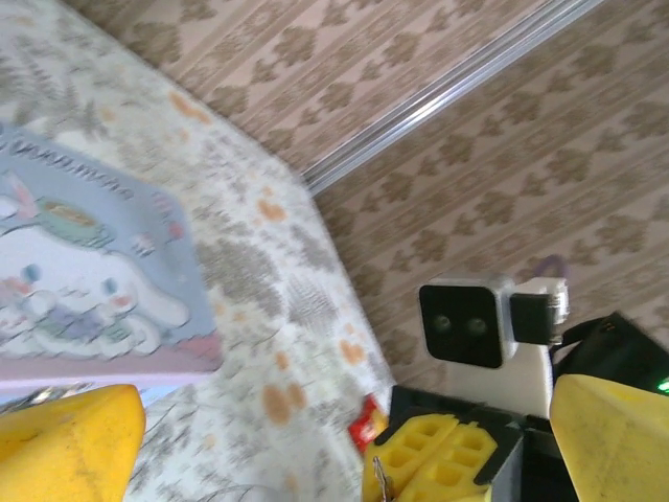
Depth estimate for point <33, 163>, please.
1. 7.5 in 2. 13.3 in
1
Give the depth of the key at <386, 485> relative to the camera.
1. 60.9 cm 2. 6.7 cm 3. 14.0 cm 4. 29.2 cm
3
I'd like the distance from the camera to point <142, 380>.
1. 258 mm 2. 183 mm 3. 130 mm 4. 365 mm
2
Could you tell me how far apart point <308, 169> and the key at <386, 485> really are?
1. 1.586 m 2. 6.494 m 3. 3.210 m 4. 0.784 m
4
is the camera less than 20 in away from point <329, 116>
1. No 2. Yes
1
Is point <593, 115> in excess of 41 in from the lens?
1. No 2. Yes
1
